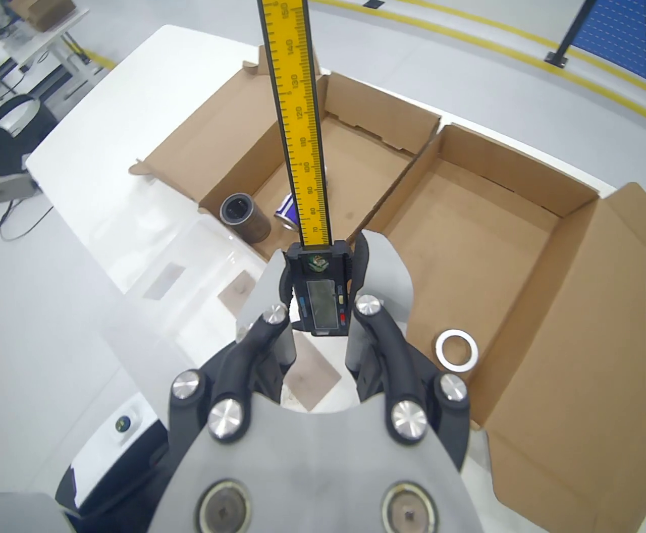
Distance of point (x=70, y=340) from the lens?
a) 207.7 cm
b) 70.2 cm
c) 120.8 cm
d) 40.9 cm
c
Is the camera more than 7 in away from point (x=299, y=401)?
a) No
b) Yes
b
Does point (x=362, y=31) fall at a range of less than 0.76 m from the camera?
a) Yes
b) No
b
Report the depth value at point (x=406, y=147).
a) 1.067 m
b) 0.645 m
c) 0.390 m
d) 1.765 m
c
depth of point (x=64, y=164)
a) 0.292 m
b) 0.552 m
b
